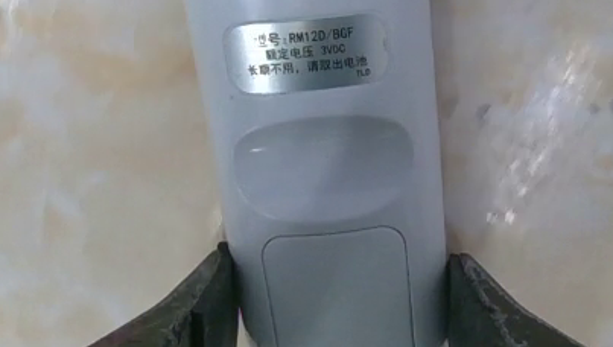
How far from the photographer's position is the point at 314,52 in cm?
11.3

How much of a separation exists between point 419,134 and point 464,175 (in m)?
0.03

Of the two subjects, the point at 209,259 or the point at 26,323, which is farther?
the point at 26,323

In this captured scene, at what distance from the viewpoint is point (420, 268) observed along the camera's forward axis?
0.422 ft

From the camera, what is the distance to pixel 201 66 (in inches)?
4.77

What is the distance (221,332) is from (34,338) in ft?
0.25

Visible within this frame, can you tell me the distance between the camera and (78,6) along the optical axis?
137 millimetres

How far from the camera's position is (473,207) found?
143 mm

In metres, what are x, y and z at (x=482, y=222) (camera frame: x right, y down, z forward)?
(0.040, 0.011, 0.144)

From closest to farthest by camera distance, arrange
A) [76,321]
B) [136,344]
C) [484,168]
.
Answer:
[136,344], [484,168], [76,321]

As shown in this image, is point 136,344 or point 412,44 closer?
point 136,344

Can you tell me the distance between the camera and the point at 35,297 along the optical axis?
0.16m

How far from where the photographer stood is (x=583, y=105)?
13.3 cm

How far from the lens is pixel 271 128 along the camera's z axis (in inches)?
4.65

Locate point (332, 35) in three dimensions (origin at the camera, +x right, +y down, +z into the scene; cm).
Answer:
(0.5, -2.3, 11.2)

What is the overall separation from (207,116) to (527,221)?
0.240 ft

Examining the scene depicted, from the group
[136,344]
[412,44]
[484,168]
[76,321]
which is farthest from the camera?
[76,321]

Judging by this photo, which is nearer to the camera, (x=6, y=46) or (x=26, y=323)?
(x=6, y=46)

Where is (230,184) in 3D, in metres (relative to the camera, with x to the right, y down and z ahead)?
(-0.014, 0.002, 0.124)

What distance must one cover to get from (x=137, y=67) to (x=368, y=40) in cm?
5.3

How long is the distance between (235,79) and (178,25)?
0.089ft

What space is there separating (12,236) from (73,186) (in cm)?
2.0

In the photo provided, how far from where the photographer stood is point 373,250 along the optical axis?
125 millimetres
